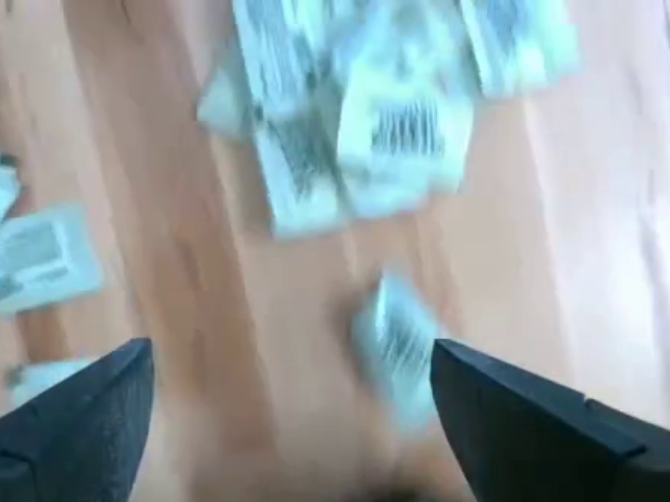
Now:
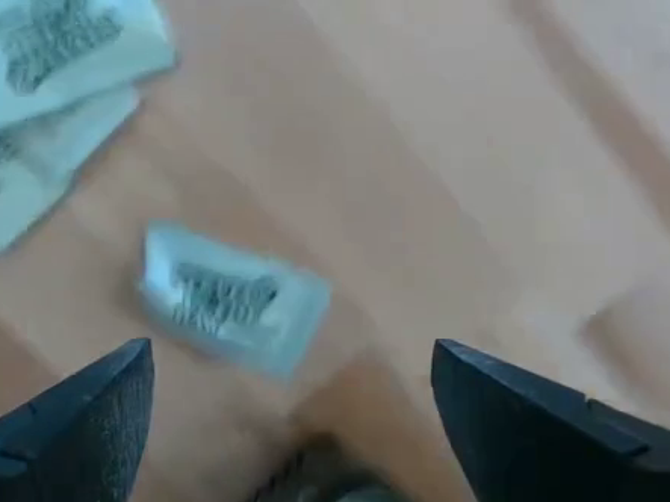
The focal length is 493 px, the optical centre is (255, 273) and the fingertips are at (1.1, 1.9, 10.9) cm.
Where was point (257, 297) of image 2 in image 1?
[424, 354]
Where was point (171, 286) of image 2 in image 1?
[382, 325]
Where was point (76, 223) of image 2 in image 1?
[341, 249]
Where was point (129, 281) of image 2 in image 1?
[351, 310]
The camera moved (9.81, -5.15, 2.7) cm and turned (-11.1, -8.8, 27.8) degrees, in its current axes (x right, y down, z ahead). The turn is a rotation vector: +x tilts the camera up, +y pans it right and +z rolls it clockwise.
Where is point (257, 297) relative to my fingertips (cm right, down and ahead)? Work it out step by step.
Same point in image 1: (424, 354)
Lens distortion: small
With the camera's turn undone = (424, 354) rotated by (11.1, 8.8, -27.8) degrees = (509, 150)
Disparity in x = 509 − 257 = 252 px
Pixels from centre = 509 − 255 = 254 px
Depth = (focal length × move right − pixels from centre × move ahead) / disparity = (493 × 9.81 − 254 × 2.7) / 252 = (4836.33 − 685.8) / 252 = 4150.53 / 252 = 16.5 cm
Right of the camera = (x − centre x) × depth / focal length = (257 − 255) × 16.5 / 493 = 0.1 cm
Down from the camera = (y − centre y) × depth / focal length = (297 − 273) × 16.5 / 493 = 0.8 cm
Offset = (right, down, depth) − fingertips = (0.1, 0.8, 16.5) − (1.1, 1.9, 10.9) = (-1.0, -1.1, 5.6) cm
Between the fingers? no
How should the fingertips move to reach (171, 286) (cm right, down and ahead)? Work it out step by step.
Same point in image 1: (382, 325)
Lens distortion: small
With the camera's turn undone = (382, 325) rotated by (11.1, 8.8, -27.8) degrees = (453, 144)
Disparity in x = 453 − 171 = 282 px
Pixels from centre = 453 − 255 = 198 px
Depth = (focal length × move right − pixels from centre × move ahead) / disparity = (493 × 9.81 − 198 × 2.7) / 282 = (4836.33 − 534.6) / 282 = 4301.73 / 282 = 15.3 cm
Right of the camera = (x − centre x) × depth / focal length = (171 − 255) × 15.3 / 493 = -2.6 cm
Down from the camera = (y − centre y) × depth / focal length = (286 − 273) × 15.3 / 493 = 0.4 cm
Offset = (right, down, depth) − fingertips = (-2.6, 0.4, 15.3) − (1.1, 1.9, 10.9) = (-3.7, -1.5, 4.4) cm
Between the fingers? no
